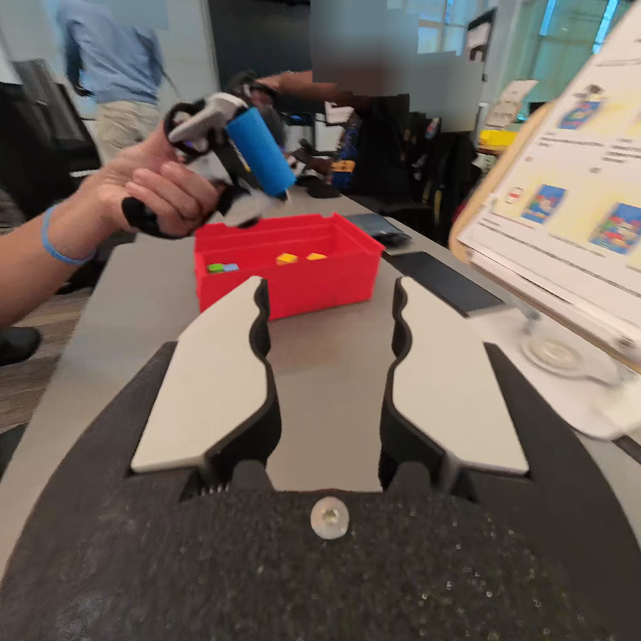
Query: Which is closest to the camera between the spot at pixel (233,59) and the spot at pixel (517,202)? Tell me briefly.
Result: Should be the spot at pixel (517,202).
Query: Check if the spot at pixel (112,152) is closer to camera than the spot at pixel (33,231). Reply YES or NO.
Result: NO
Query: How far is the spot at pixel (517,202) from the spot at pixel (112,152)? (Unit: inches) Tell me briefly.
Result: That's roughly 100.2 in.
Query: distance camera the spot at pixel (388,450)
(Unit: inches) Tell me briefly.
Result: Somewhere near 3.1 in.
